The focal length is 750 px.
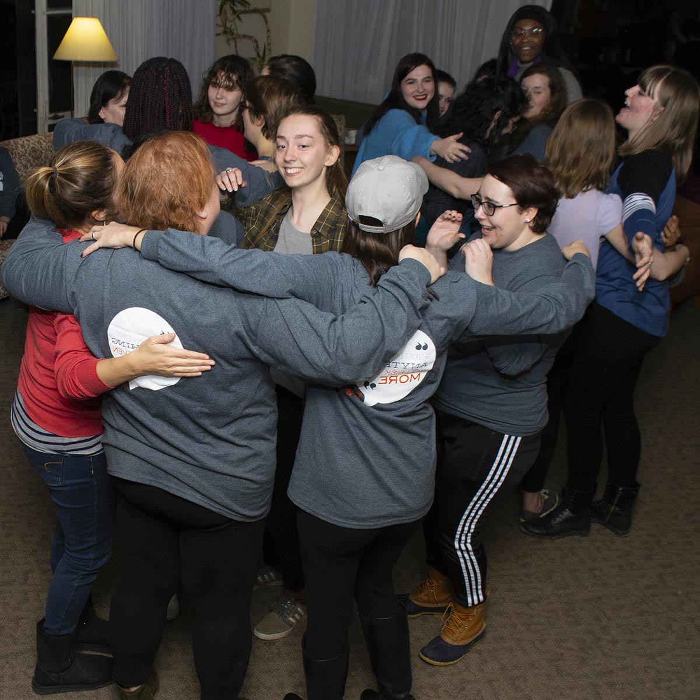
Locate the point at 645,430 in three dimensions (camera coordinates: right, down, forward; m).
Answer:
(1.49, 0.41, 3.81)

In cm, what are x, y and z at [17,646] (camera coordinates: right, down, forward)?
(-95, 84, 215)

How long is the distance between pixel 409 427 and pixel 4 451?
82.9 inches

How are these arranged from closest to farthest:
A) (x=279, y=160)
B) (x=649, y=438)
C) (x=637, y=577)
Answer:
1. (x=279, y=160)
2. (x=637, y=577)
3. (x=649, y=438)

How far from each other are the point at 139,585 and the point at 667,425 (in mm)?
3067

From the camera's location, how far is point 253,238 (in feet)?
7.04

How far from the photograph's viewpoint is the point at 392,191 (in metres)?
1.49

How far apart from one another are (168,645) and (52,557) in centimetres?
44

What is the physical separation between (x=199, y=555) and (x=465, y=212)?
5.10ft

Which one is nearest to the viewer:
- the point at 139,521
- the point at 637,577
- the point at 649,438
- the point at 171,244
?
the point at 171,244

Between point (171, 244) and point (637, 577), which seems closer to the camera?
point (171, 244)

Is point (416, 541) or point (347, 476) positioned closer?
point (347, 476)

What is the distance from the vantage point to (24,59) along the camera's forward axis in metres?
6.05

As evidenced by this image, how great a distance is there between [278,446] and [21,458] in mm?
1477

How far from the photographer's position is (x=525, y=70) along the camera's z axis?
3.32 m

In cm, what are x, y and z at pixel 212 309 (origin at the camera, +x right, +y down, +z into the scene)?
(-25, -7, 139)

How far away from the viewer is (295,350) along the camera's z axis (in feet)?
4.48

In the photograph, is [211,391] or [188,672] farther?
[188,672]

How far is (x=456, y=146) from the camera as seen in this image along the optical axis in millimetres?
2564

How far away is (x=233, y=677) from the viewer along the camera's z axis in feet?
5.61

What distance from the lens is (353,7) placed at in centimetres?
751

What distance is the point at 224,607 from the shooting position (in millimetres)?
1656

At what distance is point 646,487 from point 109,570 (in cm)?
225
